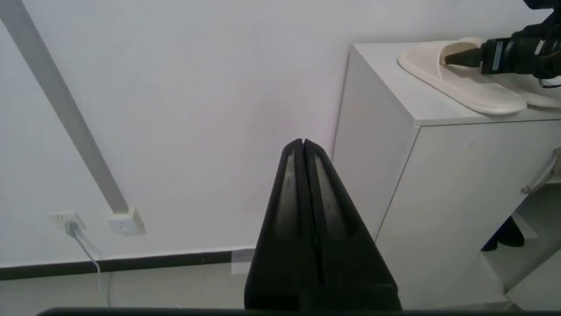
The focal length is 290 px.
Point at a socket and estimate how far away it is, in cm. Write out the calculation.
Pixel: (59, 218)
Edges: (52, 221), (80, 220)
Apparent size = sqrt((80 - 52)^2 + (221 - 220)^2) = 28 px
True size ≈ 6.0 cm
Distance = focal length * true size / apparent size = 290 * 6.0 / 28 = 62.1 cm
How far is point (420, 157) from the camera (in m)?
0.319
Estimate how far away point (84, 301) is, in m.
0.738
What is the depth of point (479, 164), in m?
0.346
